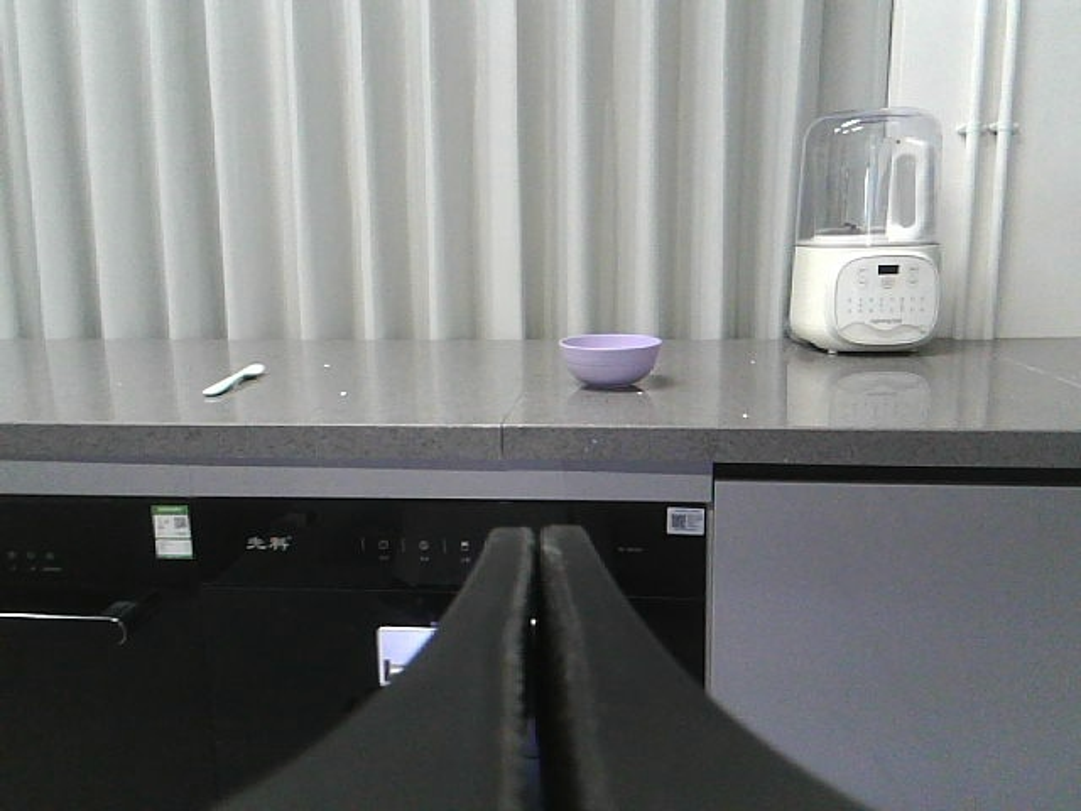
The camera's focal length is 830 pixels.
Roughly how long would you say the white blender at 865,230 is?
0.36m.

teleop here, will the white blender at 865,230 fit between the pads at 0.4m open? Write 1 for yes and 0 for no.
1

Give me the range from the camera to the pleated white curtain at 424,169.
1.49m.

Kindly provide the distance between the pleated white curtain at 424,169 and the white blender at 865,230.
0.75m.

